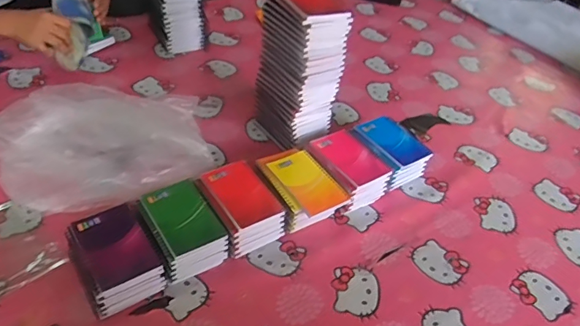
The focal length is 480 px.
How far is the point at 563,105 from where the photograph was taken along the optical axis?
3.961 ft

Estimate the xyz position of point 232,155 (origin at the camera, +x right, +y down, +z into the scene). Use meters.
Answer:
(-0.113, -0.014, 0.941)

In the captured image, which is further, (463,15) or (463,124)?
(463,15)

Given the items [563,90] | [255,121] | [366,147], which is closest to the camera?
[366,147]

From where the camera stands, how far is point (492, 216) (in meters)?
0.865

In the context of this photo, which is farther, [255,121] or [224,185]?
[255,121]

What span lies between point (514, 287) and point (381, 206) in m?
0.243

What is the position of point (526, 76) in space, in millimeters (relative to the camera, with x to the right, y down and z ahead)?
(659, -242, 1336)

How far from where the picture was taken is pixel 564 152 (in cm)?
104.4

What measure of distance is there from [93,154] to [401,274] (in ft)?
1.748

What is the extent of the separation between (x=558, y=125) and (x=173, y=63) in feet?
3.071

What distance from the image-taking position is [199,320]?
0.640 metres

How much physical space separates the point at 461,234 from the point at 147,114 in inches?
22.74

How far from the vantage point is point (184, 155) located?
31.08 inches

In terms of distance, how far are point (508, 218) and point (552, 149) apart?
0.286 m

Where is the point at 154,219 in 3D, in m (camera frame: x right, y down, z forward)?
(-0.194, 0.081, 0.689)

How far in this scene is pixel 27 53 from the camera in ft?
3.598

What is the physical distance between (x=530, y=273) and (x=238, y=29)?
3.046ft

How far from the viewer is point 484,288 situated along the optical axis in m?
0.743

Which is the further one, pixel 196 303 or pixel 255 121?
pixel 255 121

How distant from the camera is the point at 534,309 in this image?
28.52 inches

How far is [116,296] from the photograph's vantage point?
2.037ft

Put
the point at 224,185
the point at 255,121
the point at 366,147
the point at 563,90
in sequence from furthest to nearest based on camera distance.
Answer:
1. the point at 563,90
2. the point at 255,121
3. the point at 366,147
4. the point at 224,185
